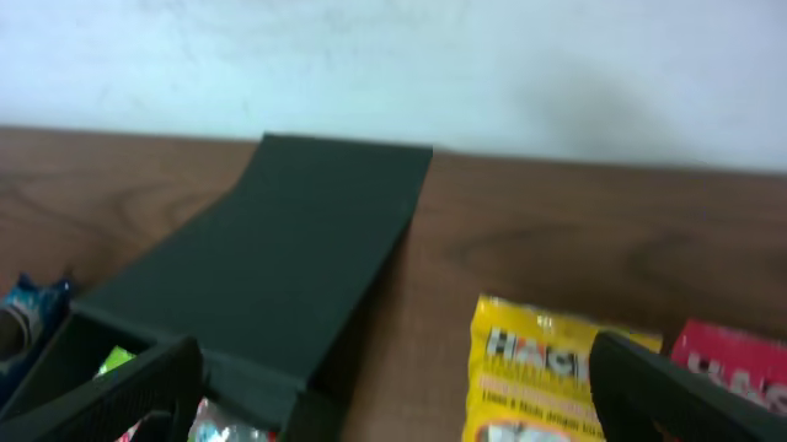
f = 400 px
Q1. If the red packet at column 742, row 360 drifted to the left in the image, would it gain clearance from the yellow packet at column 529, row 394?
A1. no

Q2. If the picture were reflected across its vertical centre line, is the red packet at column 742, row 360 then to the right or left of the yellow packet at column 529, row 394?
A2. left

